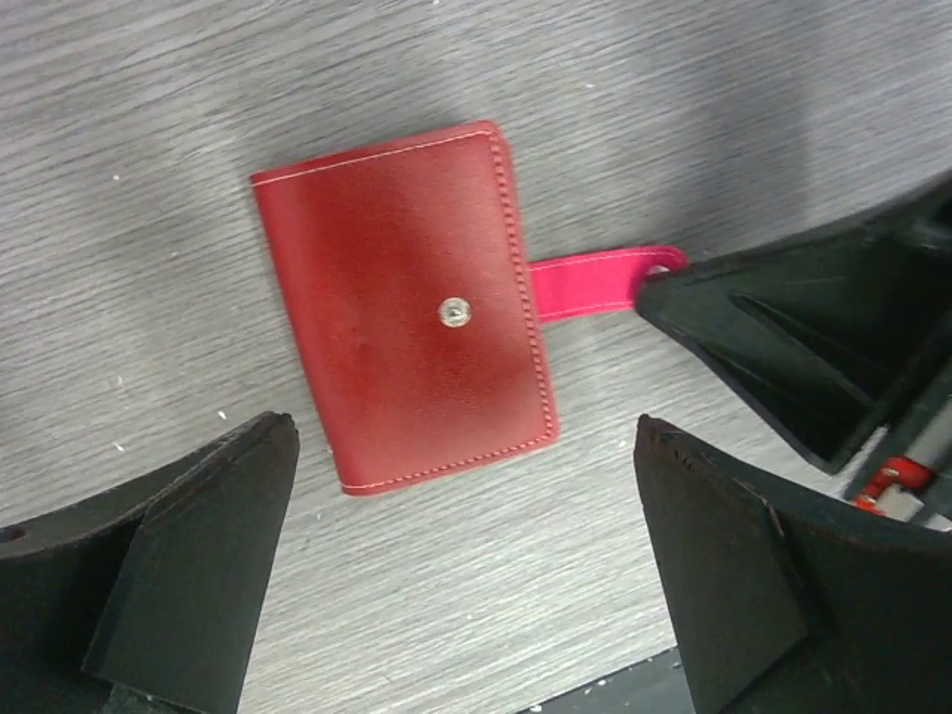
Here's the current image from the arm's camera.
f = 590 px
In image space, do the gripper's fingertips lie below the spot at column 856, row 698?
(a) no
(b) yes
(a) no
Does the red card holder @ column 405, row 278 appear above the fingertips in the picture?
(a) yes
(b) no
(a) yes
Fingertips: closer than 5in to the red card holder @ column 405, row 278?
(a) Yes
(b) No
(a) Yes
